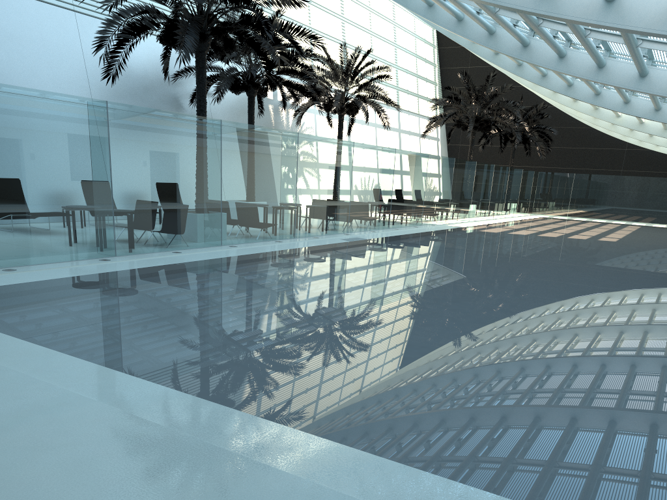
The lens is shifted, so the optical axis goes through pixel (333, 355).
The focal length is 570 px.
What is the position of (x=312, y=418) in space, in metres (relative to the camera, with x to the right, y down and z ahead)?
(-0.15, 0.46, 4.14)

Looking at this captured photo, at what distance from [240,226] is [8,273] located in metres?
5.73

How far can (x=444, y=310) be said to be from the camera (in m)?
7.91

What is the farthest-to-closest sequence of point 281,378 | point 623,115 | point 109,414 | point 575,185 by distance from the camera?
point 575,185 > point 623,115 > point 281,378 > point 109,414

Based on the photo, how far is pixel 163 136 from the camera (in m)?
10.8

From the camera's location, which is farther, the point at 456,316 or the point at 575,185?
the point at 575,185

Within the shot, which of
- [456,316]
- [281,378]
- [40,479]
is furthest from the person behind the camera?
[456,316]

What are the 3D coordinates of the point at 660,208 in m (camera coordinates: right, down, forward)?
(19.19, -8.62, 33.29)

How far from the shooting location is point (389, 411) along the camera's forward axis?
4.35 metres

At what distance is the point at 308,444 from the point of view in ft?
12.2

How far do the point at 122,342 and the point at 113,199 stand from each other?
5.58 m

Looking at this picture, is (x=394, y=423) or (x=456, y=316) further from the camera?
(x=456, y=316)

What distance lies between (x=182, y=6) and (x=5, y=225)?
21.9ft

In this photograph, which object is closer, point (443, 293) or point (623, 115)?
point (443, 293)

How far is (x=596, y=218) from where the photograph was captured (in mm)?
35166

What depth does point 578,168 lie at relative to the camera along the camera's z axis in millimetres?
36226

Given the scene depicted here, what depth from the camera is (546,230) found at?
78.8ft

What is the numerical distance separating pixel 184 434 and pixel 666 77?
1412cm

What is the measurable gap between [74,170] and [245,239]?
4.61 meters

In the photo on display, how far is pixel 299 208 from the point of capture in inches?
591

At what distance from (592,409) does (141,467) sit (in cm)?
349

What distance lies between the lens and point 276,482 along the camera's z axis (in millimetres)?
3175

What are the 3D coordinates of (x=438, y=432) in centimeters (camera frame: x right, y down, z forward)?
(75, 55, 403)
